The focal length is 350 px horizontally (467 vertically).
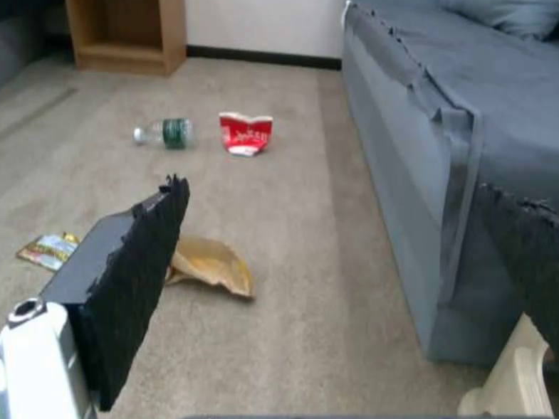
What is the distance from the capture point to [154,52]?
1.579 meters

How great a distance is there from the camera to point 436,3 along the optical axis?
1.474 meters

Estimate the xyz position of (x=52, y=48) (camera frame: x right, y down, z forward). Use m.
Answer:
(-1.124, -0.602, 1.772)

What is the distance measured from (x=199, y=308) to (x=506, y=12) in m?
1.077

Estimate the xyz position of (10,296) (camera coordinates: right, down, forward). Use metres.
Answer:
(-0.462, 0.112, 0.632)

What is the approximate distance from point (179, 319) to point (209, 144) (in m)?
0.580

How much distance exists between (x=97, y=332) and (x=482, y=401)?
505 mm

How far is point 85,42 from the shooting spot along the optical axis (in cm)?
159.7

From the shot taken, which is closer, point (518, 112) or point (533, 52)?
point (518, 112)

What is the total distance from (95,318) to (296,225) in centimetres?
75.1

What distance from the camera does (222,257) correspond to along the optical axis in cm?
64.6

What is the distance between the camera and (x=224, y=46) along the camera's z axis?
5.992 ft

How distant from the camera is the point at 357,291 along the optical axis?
0.674 metres

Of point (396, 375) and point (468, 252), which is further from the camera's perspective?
point (396, 375)

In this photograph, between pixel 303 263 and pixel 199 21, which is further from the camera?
pixel 199 21

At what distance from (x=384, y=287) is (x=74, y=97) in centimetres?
123.9

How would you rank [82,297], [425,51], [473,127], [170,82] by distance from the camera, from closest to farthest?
[82,297]
[473,127]
[425,51]
[170,82]

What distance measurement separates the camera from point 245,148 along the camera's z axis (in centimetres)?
106.1

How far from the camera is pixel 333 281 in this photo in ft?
2.266

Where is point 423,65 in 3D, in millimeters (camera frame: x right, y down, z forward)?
(261, -197, 606)

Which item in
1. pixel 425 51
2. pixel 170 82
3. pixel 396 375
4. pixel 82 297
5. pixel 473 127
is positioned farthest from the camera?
pixel 170 82

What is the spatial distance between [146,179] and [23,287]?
34.3 cm

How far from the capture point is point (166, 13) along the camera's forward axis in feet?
4.969
